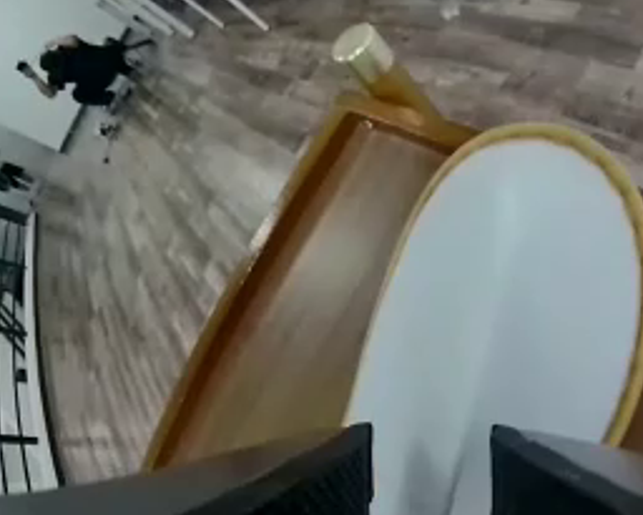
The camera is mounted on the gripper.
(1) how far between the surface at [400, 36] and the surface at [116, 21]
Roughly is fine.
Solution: 507 cm.
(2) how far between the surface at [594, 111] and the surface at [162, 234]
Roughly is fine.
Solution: 198 cm.
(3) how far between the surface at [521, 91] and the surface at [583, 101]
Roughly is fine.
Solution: 17 cm.
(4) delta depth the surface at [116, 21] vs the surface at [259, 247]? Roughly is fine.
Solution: 431 cm.
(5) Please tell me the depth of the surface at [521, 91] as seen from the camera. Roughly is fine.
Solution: 85 cm.
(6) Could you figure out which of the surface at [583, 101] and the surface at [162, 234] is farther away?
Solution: The surface at [162, 234].
